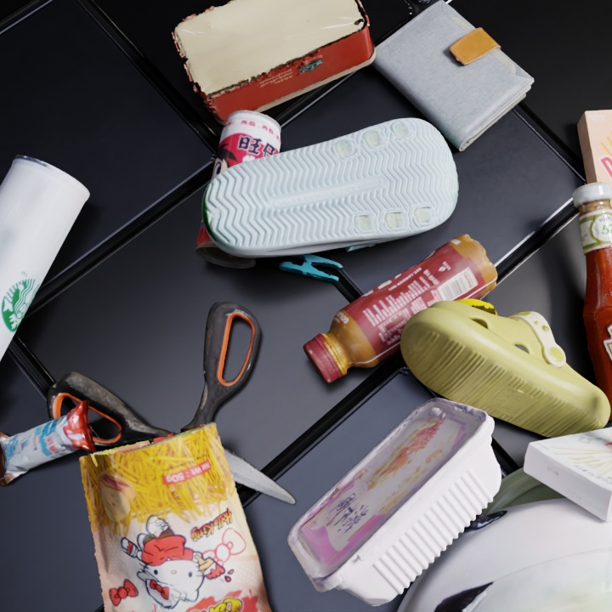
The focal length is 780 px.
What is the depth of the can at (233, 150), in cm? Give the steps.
Edges: (255, 111), (221, 266)
Physical size: about 14.2 cm
Size in the image = sqrt((255 - 221)^2 + (266 - 111)^2) = 159 px
Distance = focal length * physical size / size in the image = 780 * 14.2 / 159 = 69.7 cm
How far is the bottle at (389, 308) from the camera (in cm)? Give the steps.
Edges: (313, 363), (487, 253)
Physical size: about 17.8 cm
Size in the image = sqrt((487 - 313)^2 + (363 - 253)^2) = 206 px
Distance = focal length * physical size / size in the image = 780 * 17.8 / 206 = 67.4 cm
